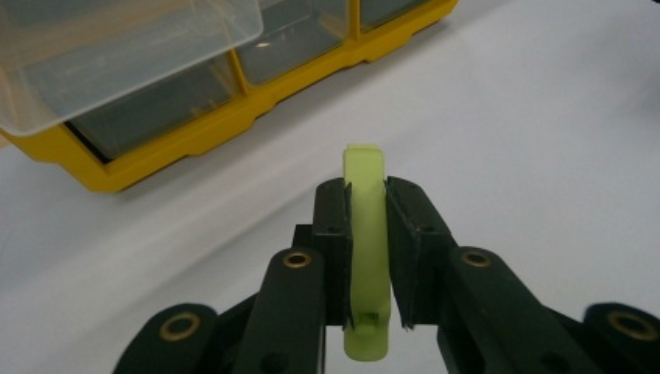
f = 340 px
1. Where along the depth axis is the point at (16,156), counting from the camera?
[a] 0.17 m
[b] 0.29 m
[b] 0.29 m
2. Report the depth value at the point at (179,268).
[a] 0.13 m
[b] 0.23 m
[b] 0.23 m
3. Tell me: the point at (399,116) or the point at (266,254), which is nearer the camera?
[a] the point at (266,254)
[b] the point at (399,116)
[a] the point at (266,254)
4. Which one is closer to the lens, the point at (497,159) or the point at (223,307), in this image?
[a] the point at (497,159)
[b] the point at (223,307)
[b] the point at (223,307)
